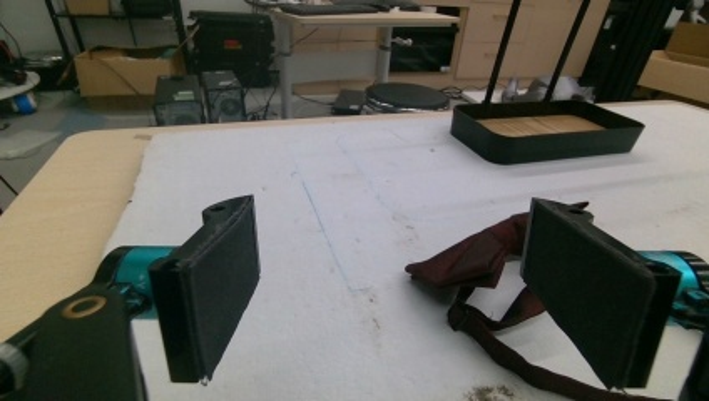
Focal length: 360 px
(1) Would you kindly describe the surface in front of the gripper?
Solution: It is a wooden-edged table topped with a white sheet that has some faint blue lines and dark specks.
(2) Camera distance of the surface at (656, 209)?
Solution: The estimated depth of the surface at (656, 209) from the camera is 12.0 in.
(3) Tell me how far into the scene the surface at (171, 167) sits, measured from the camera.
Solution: The picture puts the surface at (171, 167) at a depth of 12.4 in.
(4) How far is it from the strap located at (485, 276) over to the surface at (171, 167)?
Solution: The straight-line distance between the strap located at (485, 276) and the surface at (171, 167) is 10.6 in.
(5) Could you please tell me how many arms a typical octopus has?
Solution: Eight arms.
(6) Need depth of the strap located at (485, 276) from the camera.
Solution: Along the camera's viewing axis, the strap located at (485, 276) is 7.3 in out.
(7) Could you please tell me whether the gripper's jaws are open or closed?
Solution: They are open.
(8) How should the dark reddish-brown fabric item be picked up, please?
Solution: Pinch a raised fold gently.
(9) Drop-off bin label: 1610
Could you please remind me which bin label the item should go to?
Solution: The item should go to the bin labelled 1610.
